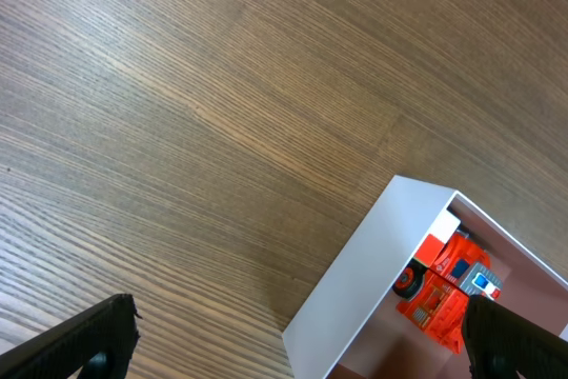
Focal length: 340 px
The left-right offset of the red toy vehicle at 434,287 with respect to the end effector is 118 mm to the right.
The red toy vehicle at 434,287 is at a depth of 301 mm.
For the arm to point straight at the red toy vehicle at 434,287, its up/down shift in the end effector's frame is 138 mm down.
